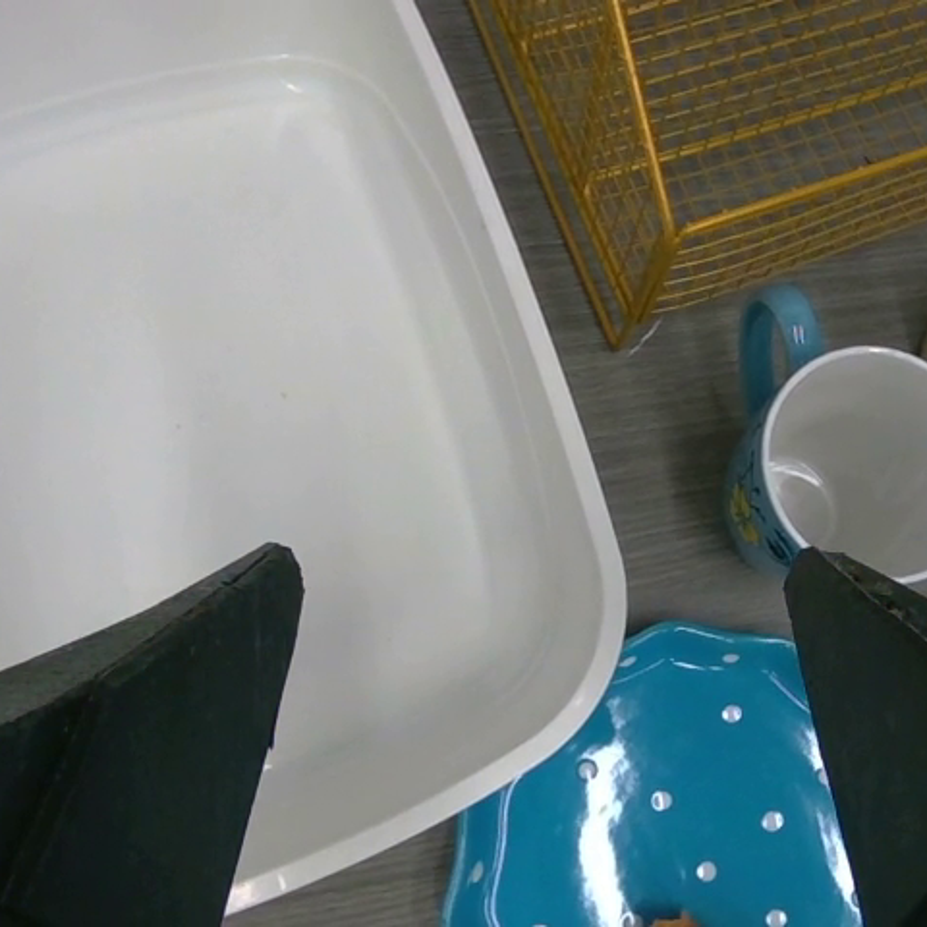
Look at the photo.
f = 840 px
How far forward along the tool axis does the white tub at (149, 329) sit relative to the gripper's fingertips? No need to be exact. 20 cm
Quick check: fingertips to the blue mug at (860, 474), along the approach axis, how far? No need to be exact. 14 cm
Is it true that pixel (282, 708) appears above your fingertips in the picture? Nope
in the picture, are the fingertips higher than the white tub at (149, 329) Nope
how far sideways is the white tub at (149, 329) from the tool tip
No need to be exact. 18 cm to the left
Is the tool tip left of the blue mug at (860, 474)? Yep
